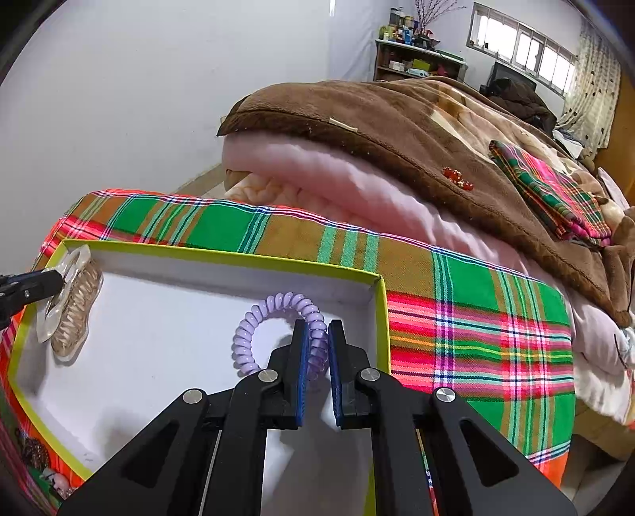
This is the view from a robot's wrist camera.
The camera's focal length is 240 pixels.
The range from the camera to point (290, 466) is 9.1 centimeters.
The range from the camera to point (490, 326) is 13.6 centimeters.
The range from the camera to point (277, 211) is 18.8 centimeters.
